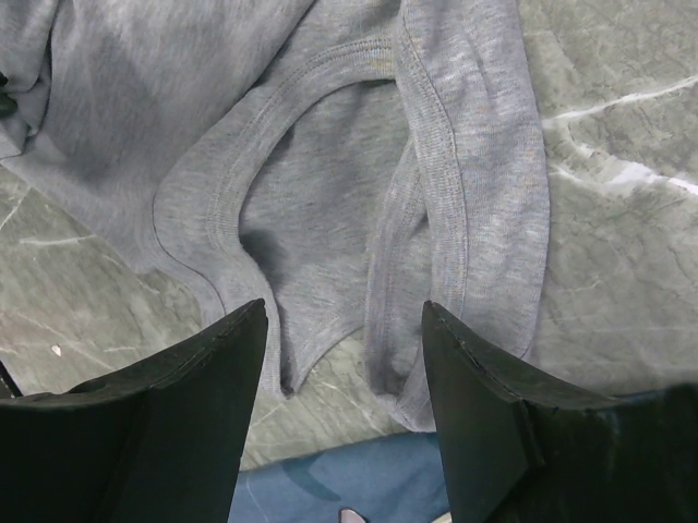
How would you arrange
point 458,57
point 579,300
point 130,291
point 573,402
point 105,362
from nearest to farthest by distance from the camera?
point 573,402
point 458,57
point 579,300
point 130,291
point 105,362

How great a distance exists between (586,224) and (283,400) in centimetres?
17.9

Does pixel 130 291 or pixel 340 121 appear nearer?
pixel 340 121

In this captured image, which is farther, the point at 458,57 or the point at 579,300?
the point at 579,300

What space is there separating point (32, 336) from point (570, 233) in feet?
1.189

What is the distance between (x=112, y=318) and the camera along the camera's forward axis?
10.87 inches

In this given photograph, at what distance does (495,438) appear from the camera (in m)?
0.068

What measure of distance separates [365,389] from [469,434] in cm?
14.3

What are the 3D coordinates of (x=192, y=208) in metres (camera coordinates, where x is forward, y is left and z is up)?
(0.181, 0.070, 0.021)

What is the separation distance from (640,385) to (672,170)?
0.086 meters

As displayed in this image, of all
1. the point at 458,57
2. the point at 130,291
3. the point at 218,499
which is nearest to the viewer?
the point at 218,499

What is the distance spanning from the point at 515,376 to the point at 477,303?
0.333 feet

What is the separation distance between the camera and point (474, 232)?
0.563 feet

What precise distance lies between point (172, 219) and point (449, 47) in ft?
0.432

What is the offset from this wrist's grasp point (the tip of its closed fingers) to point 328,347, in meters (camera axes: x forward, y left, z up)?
(0.072, 0.009, -0.027)

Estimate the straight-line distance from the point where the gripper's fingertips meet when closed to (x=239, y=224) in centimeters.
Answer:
6.1

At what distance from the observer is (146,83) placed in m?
0.217

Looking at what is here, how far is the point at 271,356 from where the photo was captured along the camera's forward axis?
23.7cm

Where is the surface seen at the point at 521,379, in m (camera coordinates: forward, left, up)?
(0.081, -0.031, -0.023)

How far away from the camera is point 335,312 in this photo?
0.703 ft

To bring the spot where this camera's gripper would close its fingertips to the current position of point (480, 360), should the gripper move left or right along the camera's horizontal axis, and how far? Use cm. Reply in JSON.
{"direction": "right", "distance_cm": 3.2}

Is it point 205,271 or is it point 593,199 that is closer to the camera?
point 593,199

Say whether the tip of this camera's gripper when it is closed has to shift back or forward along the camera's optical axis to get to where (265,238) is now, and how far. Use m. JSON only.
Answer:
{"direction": "forward", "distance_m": 0.038}

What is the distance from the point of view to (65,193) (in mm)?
258

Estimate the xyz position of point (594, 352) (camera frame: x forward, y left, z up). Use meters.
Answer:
(0.176, -0.098, -0.039)

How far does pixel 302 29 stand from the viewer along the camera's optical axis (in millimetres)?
174

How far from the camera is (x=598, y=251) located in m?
0.165
